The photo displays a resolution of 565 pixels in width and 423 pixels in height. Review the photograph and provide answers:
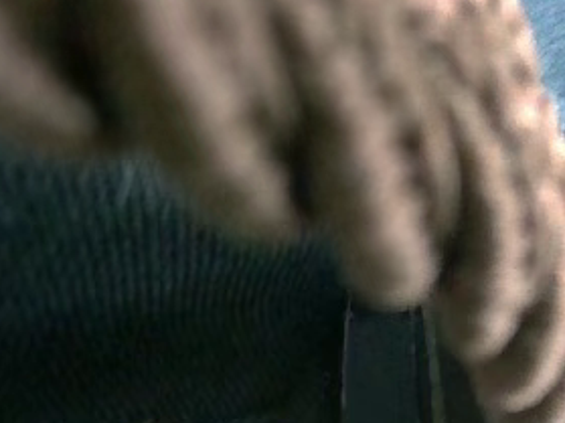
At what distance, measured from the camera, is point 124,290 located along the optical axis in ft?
0.26

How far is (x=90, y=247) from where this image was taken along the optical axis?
0.08 meters

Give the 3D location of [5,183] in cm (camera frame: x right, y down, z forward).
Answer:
(-2.2, -0.2, 7.0)

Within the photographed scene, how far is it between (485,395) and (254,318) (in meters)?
0.03

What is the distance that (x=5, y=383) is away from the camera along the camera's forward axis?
76mm

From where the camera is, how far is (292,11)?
0.174 ft

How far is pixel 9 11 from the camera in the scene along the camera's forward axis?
0.05m

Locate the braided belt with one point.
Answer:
(482, 278)

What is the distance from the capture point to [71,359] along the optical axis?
7.9 centimetres

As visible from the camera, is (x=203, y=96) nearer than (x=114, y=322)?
Yes

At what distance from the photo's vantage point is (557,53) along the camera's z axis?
95 mm

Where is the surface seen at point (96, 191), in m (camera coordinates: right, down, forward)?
(-0.016, -0.002, 0.073)

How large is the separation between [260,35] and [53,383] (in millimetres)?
42

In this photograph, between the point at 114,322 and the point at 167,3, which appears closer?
the point at 167,3

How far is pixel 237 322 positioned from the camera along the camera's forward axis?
81 mm

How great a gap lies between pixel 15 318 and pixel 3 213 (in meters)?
0.01
